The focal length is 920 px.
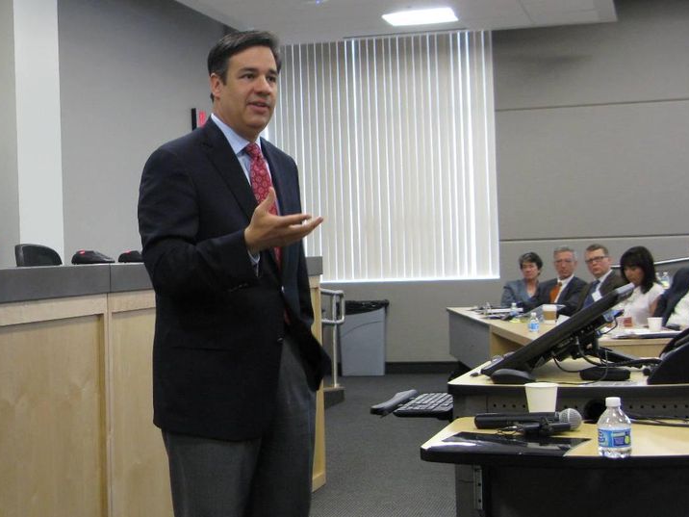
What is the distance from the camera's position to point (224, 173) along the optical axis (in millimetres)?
1663

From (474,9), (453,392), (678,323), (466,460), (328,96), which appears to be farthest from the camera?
(328,96)

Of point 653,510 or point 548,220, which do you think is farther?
point 548,220

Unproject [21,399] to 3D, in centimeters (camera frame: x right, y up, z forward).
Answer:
(-79, -34, 223)

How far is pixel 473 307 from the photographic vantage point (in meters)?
8.50

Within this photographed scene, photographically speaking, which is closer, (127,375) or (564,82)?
(127,375)

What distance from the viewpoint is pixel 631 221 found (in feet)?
29.7

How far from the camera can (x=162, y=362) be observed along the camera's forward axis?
1.62 m

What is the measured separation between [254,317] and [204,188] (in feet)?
0.81

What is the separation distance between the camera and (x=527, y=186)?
365 inches

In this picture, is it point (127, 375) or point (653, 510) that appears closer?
point (653, 510)

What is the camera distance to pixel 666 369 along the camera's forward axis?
82.6 inches

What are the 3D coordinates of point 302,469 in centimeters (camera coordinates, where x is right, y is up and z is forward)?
(-8, -39, 169)

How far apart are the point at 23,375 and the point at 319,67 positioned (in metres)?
7.79

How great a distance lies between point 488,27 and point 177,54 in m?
2.95

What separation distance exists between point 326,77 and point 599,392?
7917 mm

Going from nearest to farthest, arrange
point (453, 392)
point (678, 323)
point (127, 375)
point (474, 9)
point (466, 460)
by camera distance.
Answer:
point (466, 460) → point (453, 392) → point (127, 375) → point (678, 323) → point (474, 9)

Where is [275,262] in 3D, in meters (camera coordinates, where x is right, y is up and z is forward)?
(-0.13, -0.01, 1.70)

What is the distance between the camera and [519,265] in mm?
8985

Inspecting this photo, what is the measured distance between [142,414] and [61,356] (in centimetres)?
49

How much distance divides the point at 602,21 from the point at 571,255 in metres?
2.61

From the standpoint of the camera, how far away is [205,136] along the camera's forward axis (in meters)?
1.69

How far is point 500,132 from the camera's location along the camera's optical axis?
9.30 metres
